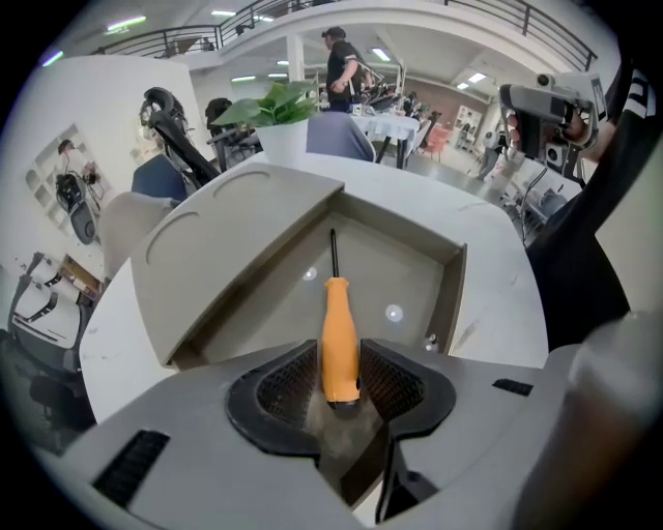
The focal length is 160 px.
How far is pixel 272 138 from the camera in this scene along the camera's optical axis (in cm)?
23.3

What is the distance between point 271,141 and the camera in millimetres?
239

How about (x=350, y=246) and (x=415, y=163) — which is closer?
(x=350, y=246)

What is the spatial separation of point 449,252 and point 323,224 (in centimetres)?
15.0

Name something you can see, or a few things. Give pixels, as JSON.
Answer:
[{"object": "handle", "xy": [341, 336]}]

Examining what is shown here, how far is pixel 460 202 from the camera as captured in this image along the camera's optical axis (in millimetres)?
252

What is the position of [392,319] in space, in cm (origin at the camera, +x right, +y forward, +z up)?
(5.2, 13.2, -5.0)

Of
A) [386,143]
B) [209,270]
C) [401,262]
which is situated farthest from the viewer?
[386,143]

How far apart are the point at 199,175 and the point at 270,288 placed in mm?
957

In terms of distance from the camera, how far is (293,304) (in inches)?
5.48

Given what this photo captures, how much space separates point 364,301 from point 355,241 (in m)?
0.072

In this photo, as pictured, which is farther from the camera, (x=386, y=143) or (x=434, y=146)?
(x=434, y=146)

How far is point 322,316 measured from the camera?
0.439 feet

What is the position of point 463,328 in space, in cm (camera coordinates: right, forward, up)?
(13.2, 12.7, -6.7)

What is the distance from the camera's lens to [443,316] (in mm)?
110

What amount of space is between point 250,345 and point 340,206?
0.183 m

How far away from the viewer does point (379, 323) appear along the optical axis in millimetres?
131

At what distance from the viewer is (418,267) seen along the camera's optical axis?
161 mm
